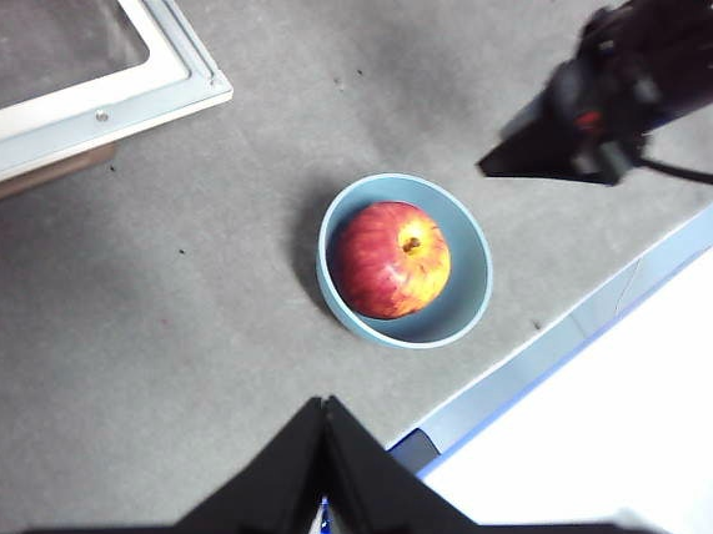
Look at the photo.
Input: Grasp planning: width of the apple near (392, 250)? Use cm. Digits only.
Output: 7.3
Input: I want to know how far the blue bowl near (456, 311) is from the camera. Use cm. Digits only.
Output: 38.0
